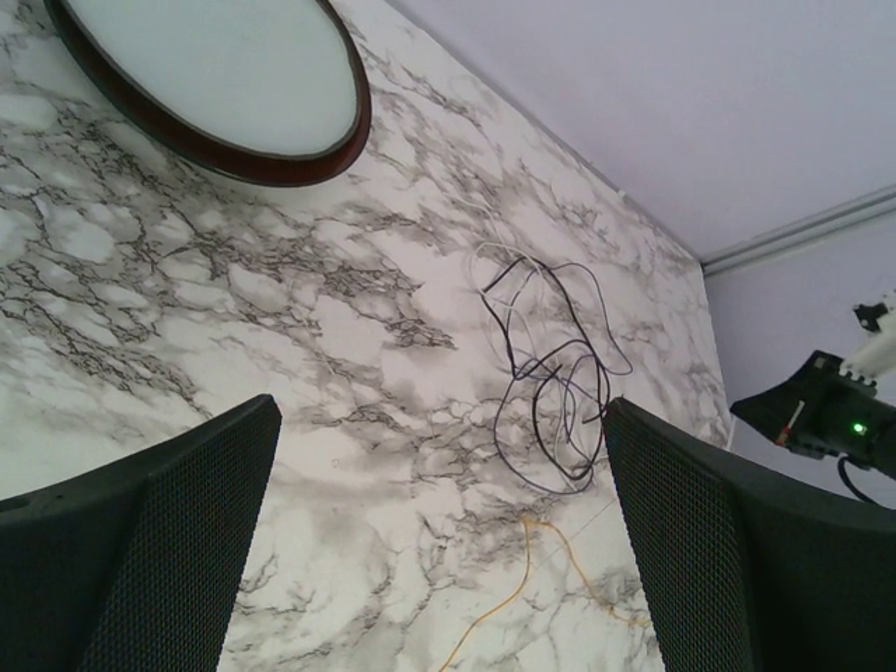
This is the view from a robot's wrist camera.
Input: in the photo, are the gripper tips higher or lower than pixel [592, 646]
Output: The gripper tips are higher in the photo.
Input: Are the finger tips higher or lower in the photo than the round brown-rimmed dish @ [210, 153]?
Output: In the photo, the finger tips appear lower than the round brown-rimmed dish @ [210, 153].
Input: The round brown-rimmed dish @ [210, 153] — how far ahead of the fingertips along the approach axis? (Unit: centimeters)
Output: The round brown-rimmed dish @ [210, 153]: 19.1 centimeters.
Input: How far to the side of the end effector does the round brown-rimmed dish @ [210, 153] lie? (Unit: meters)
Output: Looks like 0.126 meters left.
